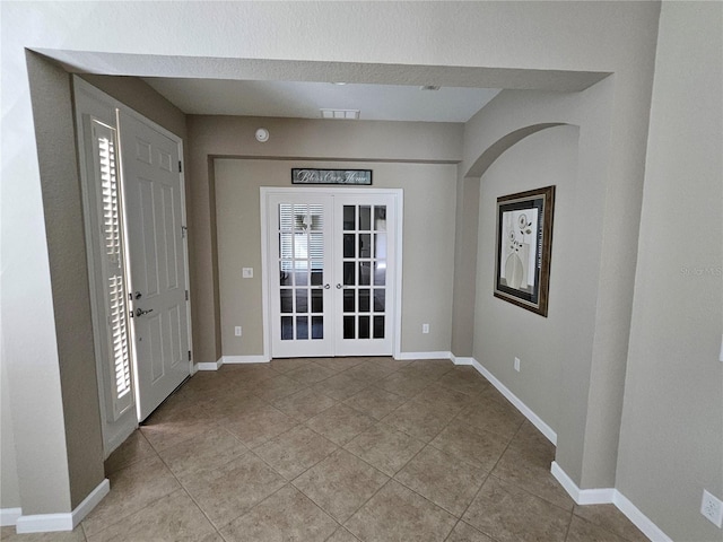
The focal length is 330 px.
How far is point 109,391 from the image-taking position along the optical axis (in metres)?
2.17

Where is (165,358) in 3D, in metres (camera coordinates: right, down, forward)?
(-1.73, 0.77, 2.90)

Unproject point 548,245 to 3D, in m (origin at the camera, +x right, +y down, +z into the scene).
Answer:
(1.40, -0.19, 2.45)

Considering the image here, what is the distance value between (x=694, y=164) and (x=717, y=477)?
1325 mm

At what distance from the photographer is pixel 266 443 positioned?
2354mm

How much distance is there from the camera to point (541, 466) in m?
2.12

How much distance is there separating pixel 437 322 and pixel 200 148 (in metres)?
3.20

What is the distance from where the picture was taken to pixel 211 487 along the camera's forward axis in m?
1.94

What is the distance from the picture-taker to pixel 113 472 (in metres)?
2.06

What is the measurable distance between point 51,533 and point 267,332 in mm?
2253

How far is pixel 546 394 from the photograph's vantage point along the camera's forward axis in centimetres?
250

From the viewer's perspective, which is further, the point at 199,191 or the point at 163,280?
the point at 199,191

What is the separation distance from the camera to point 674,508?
60.0 inches

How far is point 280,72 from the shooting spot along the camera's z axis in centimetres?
165

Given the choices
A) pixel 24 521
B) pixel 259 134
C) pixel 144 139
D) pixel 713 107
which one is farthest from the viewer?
pixel 259 134

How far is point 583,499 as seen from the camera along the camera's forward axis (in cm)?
183

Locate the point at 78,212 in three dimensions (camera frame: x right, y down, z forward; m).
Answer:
(-1.48, -0.30, 1.71)

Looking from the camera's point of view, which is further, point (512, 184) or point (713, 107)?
point (512, 184)

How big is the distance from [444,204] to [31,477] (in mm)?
3806

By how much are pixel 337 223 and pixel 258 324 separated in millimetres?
1469

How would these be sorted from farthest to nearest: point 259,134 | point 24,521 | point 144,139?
1. point 259,134
2. point 144,139
3. point 24,521

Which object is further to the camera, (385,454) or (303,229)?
(303,229)

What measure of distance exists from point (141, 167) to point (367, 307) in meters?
2.54
